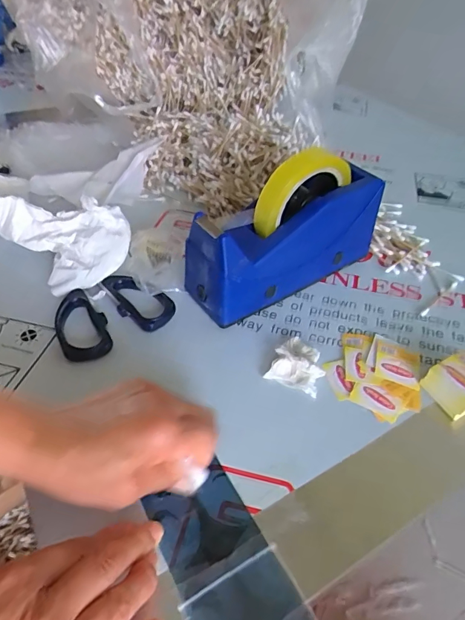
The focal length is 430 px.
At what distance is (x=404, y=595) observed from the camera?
0.648 m

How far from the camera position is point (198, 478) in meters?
0.293

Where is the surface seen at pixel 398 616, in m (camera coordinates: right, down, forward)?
(0.246, 0.453, 0.632)

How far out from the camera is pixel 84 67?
0.669m

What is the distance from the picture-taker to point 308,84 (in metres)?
0.645

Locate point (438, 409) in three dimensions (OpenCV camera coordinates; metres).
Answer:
(0.168, 0.081, 0.347)

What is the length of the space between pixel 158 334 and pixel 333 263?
198mm

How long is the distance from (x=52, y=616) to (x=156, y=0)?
32.12 inches

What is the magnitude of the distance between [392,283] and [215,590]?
337mm

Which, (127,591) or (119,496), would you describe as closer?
(127,591)

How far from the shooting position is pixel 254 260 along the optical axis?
14.86 inches

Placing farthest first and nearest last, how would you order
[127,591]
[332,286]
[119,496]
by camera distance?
[332,286] > [119,496] > [127,591]

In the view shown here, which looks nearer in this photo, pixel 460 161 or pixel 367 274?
pixel 367 274

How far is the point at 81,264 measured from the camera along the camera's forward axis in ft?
1.393

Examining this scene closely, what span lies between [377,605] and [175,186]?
68.1 centimetres

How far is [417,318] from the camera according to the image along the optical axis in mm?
421

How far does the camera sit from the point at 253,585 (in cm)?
25.7

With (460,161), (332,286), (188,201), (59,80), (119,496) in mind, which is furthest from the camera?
(460,161)

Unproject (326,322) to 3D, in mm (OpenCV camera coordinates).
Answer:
(94, 13, 421)

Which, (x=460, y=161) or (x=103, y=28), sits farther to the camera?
(x=460, y=161)

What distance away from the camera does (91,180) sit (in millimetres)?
549

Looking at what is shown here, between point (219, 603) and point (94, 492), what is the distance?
0.098 metres

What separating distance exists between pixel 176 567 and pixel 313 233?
29.2cm
